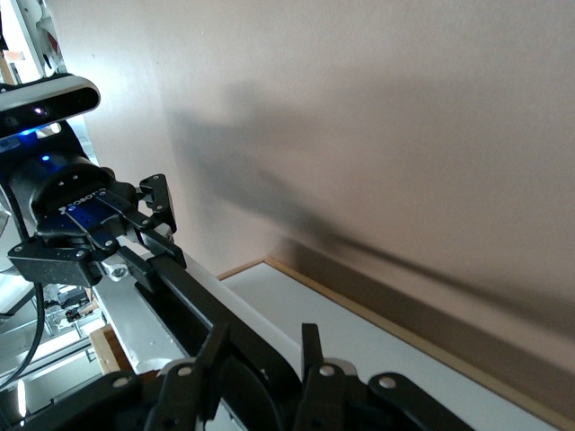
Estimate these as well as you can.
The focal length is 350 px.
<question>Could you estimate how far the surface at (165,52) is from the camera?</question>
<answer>0.475 m</answer>
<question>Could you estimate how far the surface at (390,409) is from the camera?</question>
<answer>0.099 m</answer>
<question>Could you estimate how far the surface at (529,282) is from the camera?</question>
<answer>0.194 m</answer>
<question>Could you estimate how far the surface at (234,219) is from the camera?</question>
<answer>0.478 m</answer>
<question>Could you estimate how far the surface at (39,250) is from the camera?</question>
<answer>0.272 m</answer>
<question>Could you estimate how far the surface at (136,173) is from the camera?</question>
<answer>0.823 m</answer>
